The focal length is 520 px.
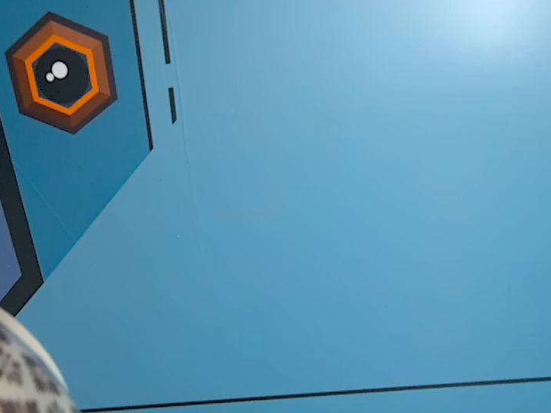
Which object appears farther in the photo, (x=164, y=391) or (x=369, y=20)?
(x=164, y=391)

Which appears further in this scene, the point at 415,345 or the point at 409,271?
the point at 415,345

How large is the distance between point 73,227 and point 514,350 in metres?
0.234

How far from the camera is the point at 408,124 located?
0.804 feet

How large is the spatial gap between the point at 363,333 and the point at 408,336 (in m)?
0.023

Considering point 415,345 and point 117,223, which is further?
point 415,345

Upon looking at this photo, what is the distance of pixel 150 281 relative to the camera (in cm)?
25.7

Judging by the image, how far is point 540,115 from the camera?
0.256 meters

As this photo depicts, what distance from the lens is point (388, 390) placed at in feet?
1.053

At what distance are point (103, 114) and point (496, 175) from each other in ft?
0.570

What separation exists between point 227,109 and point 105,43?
0.189ft

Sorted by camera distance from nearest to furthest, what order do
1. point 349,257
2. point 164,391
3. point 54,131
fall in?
point 54,131, point 349,257, point 164,391

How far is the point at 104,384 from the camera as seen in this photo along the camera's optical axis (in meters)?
0.284

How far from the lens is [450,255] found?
282 millimetres

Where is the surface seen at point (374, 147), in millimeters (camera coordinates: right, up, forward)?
(39, 24, 247)

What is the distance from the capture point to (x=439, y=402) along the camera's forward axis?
0.330m

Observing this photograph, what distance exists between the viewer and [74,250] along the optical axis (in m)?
0.240

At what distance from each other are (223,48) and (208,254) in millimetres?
93

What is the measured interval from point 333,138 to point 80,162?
0.111 m

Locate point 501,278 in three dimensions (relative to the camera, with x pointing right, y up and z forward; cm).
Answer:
(10.2, -3.1, 29.4)

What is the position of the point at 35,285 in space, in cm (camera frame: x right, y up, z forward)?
(-12.0, -3.8, 24.4)

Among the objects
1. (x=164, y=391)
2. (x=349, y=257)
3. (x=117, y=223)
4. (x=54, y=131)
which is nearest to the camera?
(x=54, y=131)

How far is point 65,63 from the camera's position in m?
0.199
